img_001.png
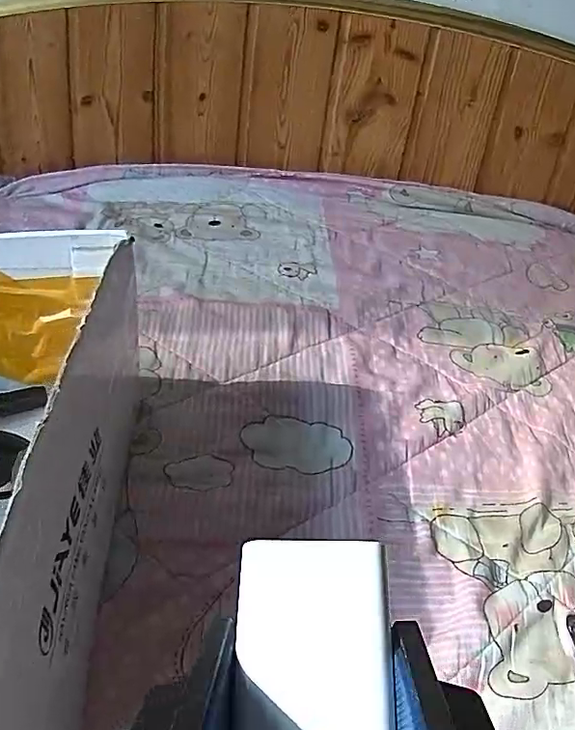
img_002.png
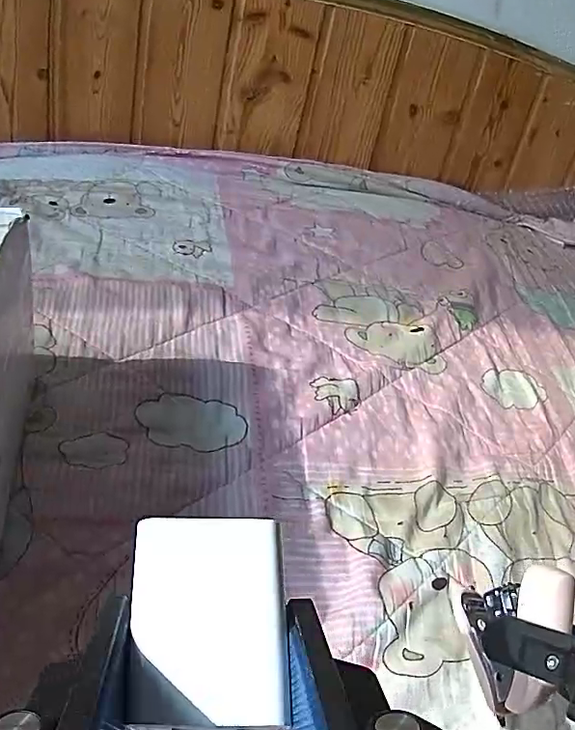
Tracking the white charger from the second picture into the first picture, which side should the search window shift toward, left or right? right
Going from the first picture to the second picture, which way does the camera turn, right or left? right
